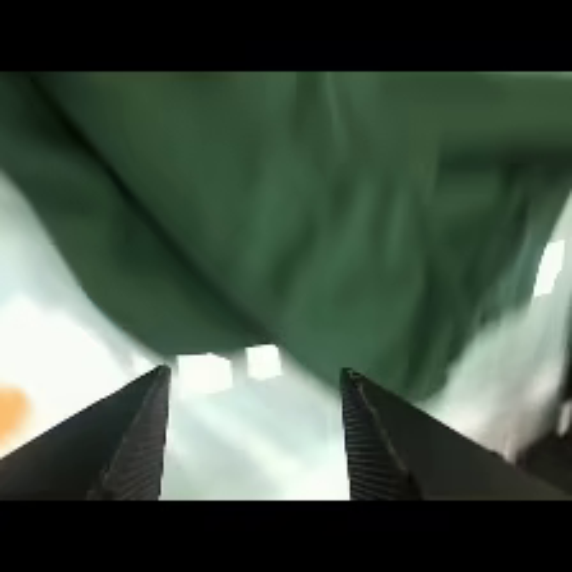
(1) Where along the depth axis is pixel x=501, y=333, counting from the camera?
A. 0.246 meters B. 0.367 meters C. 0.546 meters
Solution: C
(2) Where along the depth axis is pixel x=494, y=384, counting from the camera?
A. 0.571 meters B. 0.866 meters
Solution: A
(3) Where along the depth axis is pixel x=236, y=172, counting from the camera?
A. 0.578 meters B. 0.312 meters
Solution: B
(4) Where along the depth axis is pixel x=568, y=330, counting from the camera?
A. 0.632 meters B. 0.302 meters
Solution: A
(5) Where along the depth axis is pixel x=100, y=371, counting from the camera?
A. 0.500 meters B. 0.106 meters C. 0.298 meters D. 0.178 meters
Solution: C
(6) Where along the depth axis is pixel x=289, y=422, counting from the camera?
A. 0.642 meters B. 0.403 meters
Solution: B
